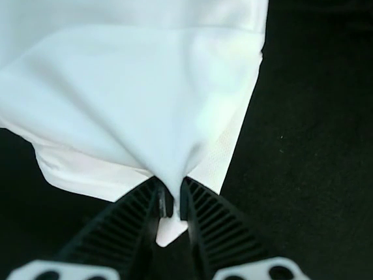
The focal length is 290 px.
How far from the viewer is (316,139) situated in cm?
17.5

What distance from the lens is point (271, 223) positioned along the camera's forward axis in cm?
19.9

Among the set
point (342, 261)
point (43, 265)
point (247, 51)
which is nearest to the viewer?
point (43, 265)

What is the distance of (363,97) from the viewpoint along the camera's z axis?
0.165 metres

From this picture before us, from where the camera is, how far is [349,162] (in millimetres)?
181

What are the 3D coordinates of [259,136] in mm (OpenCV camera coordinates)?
(44, -2, 176)

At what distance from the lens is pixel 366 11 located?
149 millimetres

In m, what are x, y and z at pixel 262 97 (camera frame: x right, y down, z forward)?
(0.043, -0.025, 0.167)

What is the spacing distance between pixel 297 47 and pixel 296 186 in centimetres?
8.7

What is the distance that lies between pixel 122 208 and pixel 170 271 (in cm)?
13.4

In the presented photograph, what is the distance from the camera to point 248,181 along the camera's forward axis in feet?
0.615

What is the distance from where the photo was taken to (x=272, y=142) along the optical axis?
177 millimetres

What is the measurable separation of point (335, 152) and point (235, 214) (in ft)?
0.352

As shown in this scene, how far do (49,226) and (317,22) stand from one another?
0.686 ft

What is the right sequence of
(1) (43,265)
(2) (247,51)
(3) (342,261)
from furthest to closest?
(3) (342,261) > (2) (247,51) > (1) (43,265)

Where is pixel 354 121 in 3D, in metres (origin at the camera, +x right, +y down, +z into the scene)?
(0.098, -0.011, 0.171)

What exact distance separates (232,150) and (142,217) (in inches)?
3.39

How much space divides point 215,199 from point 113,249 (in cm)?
4.2

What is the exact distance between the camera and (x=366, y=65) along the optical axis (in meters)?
0.159

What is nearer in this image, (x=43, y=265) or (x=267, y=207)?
(x=43, y=265)

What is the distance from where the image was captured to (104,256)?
0.085 m

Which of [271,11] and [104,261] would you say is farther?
[271,11]

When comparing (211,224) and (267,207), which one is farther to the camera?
(267,207)
